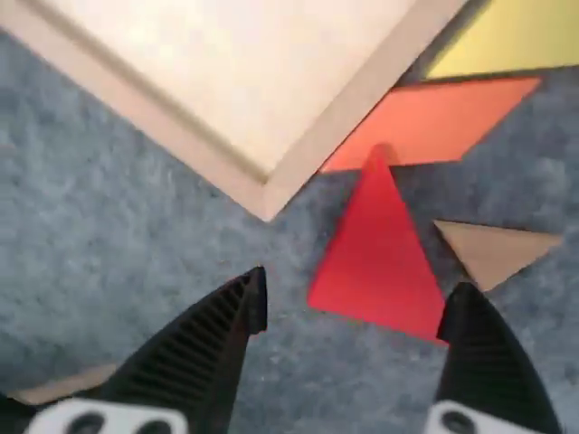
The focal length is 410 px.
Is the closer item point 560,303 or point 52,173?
point 52,173

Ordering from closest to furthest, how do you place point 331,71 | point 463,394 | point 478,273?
point 463,394 → point 331,71 → point 478,273

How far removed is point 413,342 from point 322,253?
58 mm

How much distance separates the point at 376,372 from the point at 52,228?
0.472ft

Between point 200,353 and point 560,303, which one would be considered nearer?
point 200,353

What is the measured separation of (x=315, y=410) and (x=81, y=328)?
0.353ft

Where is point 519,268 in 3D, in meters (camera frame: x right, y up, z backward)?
(0.081, -0.019, -0.150)

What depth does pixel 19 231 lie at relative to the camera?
0.153m

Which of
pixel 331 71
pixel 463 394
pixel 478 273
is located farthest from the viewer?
pixel 478 273

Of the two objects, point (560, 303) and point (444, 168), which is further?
point (560, 303)

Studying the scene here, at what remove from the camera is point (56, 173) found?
145mm

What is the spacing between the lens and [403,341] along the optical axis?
0.569 ft

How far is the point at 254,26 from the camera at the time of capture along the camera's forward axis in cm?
12.5

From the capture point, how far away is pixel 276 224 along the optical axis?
0.152 metres

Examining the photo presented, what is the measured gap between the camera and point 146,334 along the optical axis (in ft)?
0.565

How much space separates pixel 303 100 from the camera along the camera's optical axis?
0.436 feet

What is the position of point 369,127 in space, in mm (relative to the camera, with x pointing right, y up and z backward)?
(23, 29, -131)

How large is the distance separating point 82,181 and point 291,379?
117mm

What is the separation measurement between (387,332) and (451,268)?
38 millimetres

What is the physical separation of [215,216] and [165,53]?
57mm

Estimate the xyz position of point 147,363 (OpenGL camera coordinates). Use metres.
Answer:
(-0.032, -0.031, -0.086)

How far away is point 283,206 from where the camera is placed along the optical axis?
0.466 ft

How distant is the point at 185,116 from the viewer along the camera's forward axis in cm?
13.5
